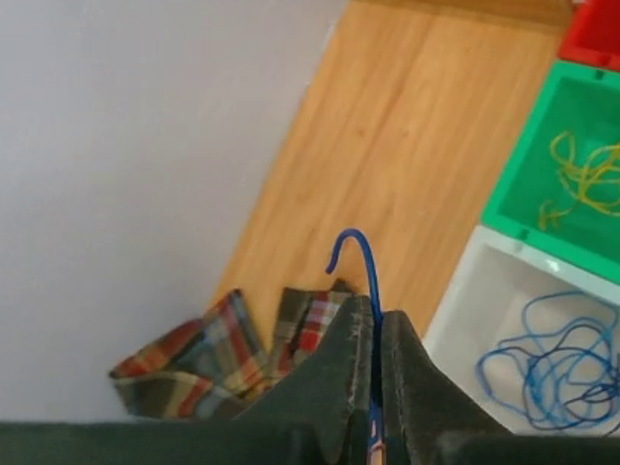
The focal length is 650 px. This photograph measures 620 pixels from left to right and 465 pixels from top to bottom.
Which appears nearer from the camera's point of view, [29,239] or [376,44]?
[29,239]

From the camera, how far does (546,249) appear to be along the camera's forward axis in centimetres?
39.0

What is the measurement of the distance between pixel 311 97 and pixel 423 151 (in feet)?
0.529

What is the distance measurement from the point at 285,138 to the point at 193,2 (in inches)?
6.64

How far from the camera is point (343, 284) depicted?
0.587 meters

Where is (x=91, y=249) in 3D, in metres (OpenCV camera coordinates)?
(-0.193, 0.016, 0.605)

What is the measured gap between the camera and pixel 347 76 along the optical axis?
654 millimetres

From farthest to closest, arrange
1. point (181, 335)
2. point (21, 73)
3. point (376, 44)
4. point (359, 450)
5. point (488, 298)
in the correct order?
point (181, 335) > point (376, 44) > point (21, 73) > point (488, 298) > point (359, 450)

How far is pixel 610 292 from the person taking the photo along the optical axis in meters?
0.360

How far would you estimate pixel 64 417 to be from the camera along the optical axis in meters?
0.651

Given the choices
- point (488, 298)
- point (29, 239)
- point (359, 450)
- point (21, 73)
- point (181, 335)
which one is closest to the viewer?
point (359, 450)

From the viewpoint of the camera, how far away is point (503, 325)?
476mm

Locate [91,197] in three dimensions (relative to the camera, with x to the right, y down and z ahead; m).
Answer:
(-0.187, -0.031, 0.586)

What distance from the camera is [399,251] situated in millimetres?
563

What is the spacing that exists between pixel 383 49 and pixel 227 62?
0.491ft

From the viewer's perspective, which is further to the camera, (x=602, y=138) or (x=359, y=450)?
(x=602, y=138)

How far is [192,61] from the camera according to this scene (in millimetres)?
599

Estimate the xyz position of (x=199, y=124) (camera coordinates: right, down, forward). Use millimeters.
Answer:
(-101, -101, 627)

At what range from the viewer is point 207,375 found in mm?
652

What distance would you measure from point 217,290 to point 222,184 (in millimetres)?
117

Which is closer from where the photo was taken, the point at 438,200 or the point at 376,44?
the point at 438,200

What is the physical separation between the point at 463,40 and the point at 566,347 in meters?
0.287

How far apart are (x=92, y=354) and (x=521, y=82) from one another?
46.4 cm
